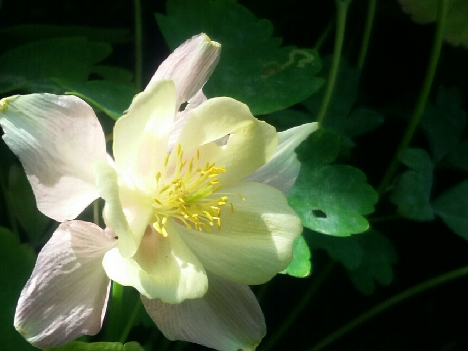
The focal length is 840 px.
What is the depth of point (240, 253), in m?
0.166
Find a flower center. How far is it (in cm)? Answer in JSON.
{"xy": [189, 194], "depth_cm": 17.1}
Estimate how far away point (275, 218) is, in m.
0.167
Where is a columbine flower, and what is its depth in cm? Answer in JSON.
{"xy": [158, 207], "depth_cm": 17.1}
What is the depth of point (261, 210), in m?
0.169
